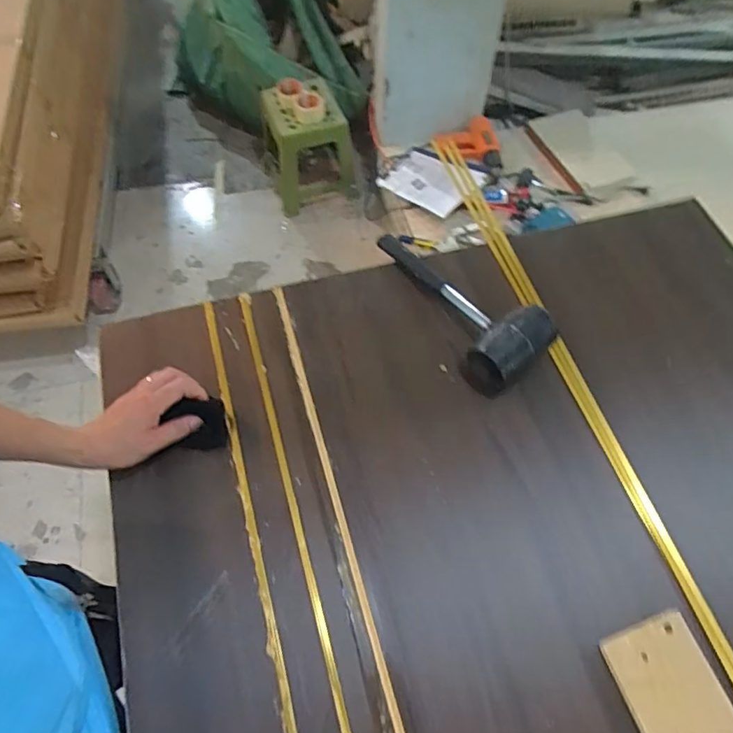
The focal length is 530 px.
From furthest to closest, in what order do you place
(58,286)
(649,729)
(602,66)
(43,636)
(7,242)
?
1. (602,66)
2. (58,286)
3. (7,242)
4. (649,729)
5. (43,636)

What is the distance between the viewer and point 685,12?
86.37 inches

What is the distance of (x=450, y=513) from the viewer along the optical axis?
24.91 inches

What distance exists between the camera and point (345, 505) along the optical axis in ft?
2.104

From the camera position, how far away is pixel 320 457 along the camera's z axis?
2.137ft

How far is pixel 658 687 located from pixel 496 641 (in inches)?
6.47

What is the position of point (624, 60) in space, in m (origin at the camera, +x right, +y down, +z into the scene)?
(1.118, -1.325, 2.279)

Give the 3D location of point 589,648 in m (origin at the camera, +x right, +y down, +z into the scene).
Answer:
(0.241, 0.304, 0.551)

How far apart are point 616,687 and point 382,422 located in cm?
38.7

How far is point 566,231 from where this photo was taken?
2.841ft

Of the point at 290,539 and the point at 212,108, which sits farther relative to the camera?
the point at 212,108

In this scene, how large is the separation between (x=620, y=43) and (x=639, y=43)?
11.6 centimetres

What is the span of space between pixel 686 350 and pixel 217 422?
0.730 metres

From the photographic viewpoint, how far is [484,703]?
1.744 ft

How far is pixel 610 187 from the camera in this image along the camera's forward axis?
182.3 centimetres

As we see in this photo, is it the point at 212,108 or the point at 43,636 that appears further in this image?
the point at 212,108

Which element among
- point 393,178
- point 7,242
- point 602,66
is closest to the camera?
point 7,242

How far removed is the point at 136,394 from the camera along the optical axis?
2.069 ft

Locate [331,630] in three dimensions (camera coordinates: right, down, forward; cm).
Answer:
(-3.8, 28.3, 56.0)

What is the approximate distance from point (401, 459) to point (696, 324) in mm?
534

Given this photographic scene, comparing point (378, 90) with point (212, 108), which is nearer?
point (378, 90)

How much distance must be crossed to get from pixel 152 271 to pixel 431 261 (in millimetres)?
1327

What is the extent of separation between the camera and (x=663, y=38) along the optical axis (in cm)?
227.6
